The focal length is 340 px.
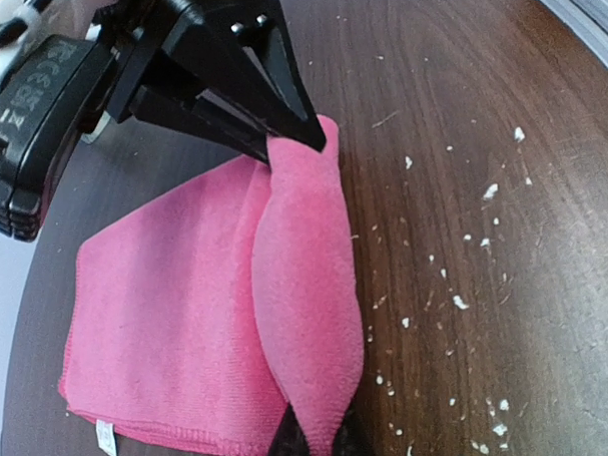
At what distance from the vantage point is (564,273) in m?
0.093

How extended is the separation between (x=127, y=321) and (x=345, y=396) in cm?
15.9

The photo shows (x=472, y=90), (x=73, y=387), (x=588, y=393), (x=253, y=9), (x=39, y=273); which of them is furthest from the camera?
(x=39, y=273)

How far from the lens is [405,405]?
103mm

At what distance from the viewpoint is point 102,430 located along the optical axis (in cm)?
16.9

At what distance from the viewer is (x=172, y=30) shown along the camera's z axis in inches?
3.82

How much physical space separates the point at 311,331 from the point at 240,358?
0.046m

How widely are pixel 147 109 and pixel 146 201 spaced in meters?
0.156

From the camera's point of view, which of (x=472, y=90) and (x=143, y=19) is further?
(x=472, y=90)

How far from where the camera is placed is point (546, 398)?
7.9cm

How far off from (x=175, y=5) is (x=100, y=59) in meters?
0.039

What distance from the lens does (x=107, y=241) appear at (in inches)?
9.71

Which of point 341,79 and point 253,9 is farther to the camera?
point 341,79

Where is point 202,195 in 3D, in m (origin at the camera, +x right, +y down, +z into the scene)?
(-0.060, -0.019, 0.194)

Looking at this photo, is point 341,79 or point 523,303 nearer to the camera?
point 523,303

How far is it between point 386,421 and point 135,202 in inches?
10.35

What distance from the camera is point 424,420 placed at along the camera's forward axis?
0.097 metres

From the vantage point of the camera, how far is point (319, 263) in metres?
0.108

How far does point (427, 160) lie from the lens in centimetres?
14.3

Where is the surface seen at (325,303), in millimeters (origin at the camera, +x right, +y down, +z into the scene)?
(6, 23, 101)

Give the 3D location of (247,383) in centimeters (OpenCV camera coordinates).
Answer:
(-2.2, 5.9, 11.9)

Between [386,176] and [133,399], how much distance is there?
17.9 cm

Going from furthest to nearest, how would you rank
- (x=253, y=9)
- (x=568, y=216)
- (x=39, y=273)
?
(x=39, y=273)
(x=253, y=9)
(x=568, y=216)
